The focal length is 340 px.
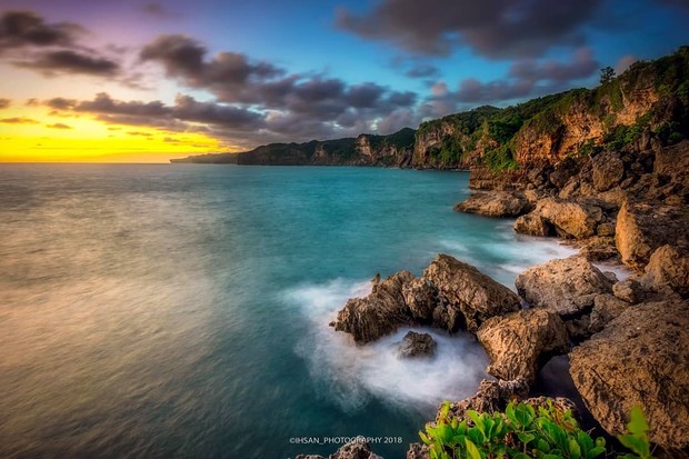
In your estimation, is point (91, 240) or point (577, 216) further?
point (91, 240)

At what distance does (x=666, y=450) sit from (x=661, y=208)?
1766 cm

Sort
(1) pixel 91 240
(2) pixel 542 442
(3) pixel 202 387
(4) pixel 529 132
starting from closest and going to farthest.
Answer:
(2) pixel 542 442
(3) pixel 202 387
(1) pixel 91 240
(4) pixel 529 132

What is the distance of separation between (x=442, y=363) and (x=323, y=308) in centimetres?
573

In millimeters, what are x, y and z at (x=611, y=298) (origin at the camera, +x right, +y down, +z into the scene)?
(7350, 1895, 9445)

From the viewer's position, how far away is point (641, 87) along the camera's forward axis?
113 feet

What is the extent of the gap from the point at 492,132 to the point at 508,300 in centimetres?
5561

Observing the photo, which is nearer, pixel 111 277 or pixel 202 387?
pixel 202 387

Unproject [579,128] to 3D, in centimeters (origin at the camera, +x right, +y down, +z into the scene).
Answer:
(2812, -1210, 4109)

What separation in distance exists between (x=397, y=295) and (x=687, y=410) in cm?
710

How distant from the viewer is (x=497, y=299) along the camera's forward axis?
31.7ft

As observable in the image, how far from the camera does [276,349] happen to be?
36.2 feet

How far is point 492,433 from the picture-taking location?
9.48ft

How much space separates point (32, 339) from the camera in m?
11.5

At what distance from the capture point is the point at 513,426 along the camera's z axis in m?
2.98

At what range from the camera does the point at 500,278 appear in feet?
53.2

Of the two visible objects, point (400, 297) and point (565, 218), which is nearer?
point (400, 297)

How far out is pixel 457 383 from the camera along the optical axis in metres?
8.66

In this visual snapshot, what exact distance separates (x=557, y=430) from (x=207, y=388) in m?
8.87

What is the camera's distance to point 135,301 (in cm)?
1448

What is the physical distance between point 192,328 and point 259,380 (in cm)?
411

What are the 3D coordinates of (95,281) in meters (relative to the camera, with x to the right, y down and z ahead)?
(-12.19, 2.55, 16.78)

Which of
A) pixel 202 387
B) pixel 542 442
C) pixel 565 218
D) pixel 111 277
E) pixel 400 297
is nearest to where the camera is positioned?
pixel 542 442
